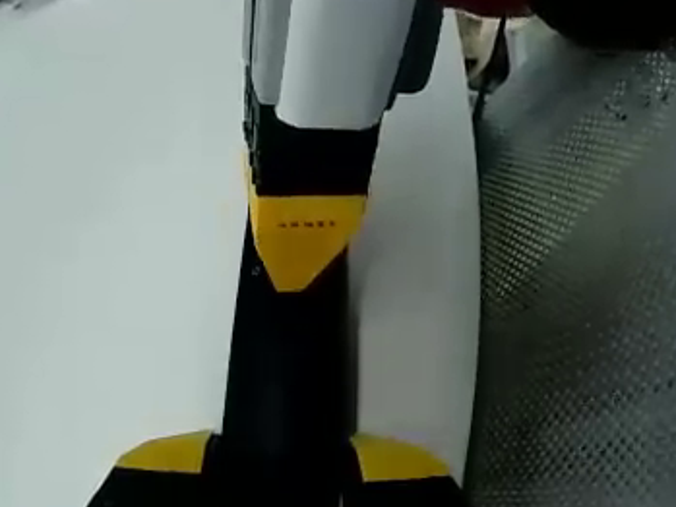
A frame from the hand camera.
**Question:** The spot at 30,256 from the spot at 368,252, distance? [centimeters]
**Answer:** about 14.7 cm

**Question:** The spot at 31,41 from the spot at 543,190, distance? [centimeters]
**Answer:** about 39.6 cm

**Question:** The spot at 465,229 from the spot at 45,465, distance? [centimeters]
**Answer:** about 19.0 cm

